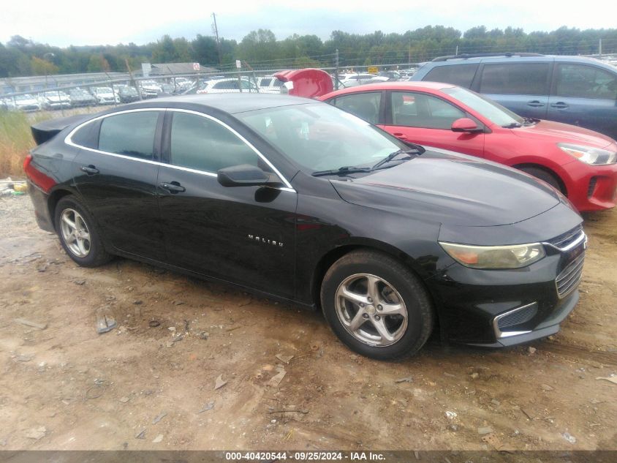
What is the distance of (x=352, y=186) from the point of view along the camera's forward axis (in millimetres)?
3031

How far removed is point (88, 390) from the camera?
116 inches

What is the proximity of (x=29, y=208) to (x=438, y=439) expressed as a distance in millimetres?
6569

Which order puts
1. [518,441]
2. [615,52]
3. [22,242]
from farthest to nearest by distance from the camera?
[615,52] > [22,242] > [518,441]

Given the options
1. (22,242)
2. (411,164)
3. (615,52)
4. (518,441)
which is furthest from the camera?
(615,52)

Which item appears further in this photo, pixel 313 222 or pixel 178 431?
pixel 313 222

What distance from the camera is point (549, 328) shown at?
9.18ft

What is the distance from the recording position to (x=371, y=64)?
20.0m

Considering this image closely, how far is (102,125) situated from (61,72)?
28.0 metres

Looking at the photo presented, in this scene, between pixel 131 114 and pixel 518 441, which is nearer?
pixel 518 441

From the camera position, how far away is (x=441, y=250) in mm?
2650

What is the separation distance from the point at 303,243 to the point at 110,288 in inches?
85.1

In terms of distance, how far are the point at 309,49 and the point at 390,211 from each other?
21845 millimetres

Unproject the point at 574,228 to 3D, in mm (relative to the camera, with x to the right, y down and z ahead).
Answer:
(1672, -18, 2993)

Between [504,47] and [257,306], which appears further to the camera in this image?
[504,47]

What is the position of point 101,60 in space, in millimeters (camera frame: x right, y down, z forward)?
(-11081, -9179, 25539)

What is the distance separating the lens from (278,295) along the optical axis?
11.0 ft

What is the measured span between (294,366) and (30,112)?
12.1m

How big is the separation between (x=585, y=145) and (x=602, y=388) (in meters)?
3.14

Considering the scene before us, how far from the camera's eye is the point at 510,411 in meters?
2.59

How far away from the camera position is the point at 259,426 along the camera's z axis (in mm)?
2561

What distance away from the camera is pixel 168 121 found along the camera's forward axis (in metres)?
3.77

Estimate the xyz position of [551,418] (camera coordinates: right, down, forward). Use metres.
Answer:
(1.29, 0.99, 2.52)
